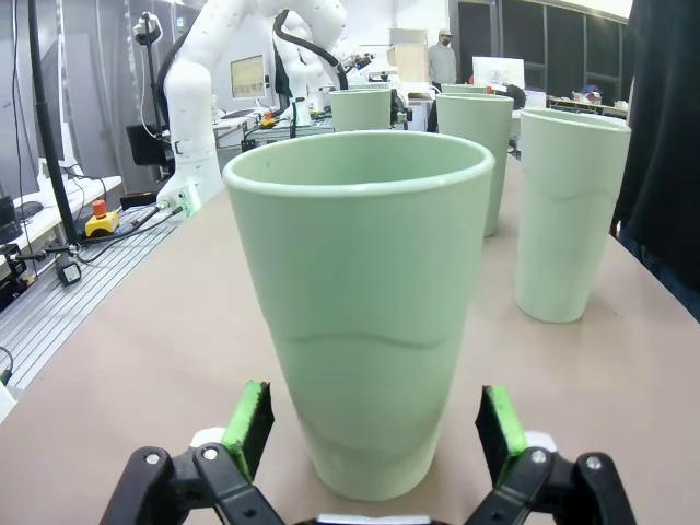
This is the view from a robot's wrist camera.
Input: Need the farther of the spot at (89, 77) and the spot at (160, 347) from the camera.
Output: That would be the spot at (89, 77).
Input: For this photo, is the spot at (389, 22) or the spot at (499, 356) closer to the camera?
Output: The spot at (499, 356), it seems.
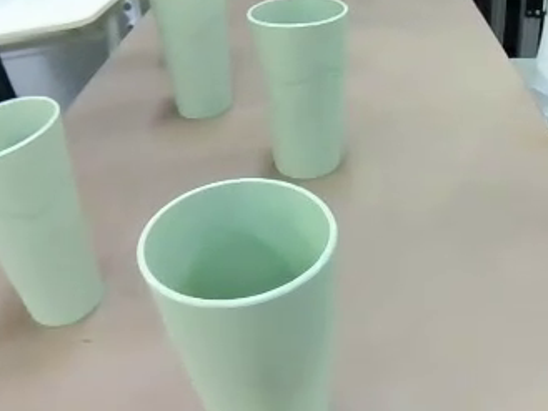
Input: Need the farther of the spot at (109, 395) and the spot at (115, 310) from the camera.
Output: That would be the spot at (115, 310).
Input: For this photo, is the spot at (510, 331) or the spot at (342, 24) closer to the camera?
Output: The spot at (510, 331), it seems.
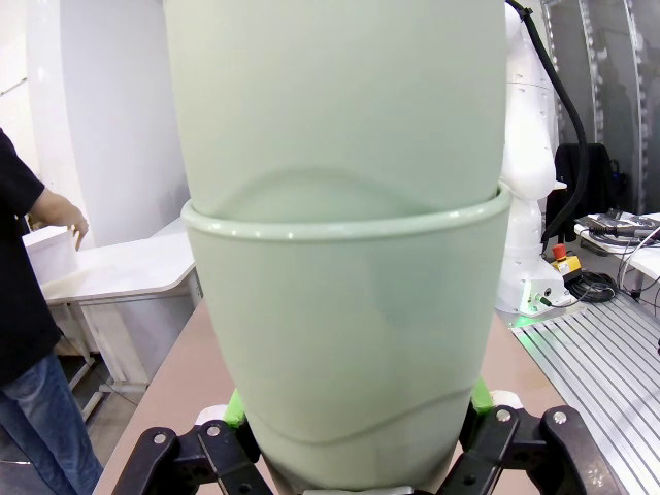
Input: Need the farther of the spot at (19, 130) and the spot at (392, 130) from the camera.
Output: That would be the spot at (19, 130).
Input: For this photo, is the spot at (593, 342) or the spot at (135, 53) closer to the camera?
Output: The spot at (593, 342), it seems.
